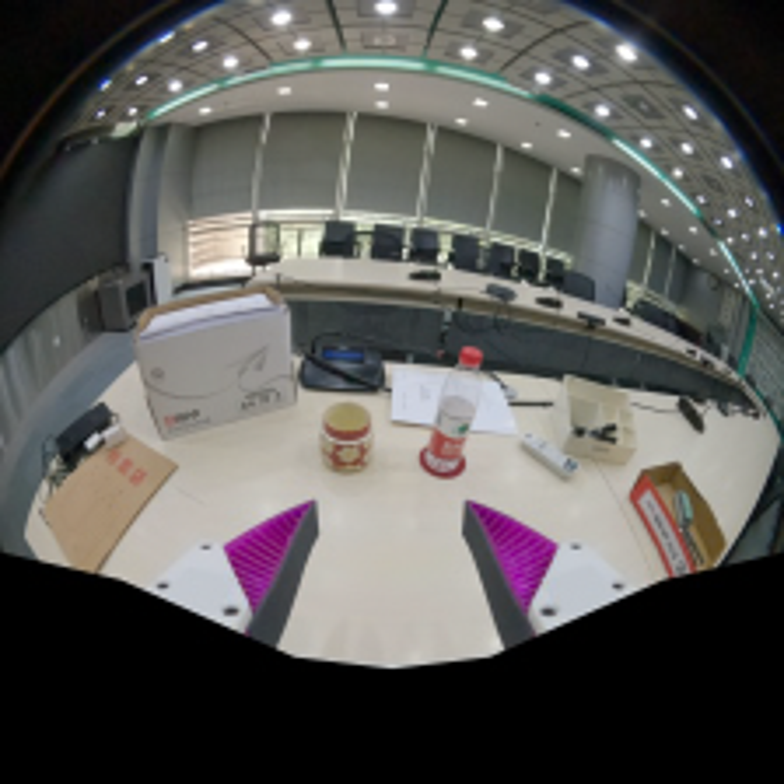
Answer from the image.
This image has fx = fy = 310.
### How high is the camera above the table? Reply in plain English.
It's 39.9 cm up.

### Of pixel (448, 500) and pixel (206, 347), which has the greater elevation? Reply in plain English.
It's pixel (206, 347).

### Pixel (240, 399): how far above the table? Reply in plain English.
Its height is 5.5 cm.

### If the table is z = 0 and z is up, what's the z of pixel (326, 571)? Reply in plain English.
It's 0.0 cm up.

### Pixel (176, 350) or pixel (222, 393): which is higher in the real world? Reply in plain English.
It's pixel (176, 350).

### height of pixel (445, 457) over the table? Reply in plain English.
It's 4.6 cm up.

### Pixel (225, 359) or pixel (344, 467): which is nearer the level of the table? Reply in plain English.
Pixel (344, 467) is lower.

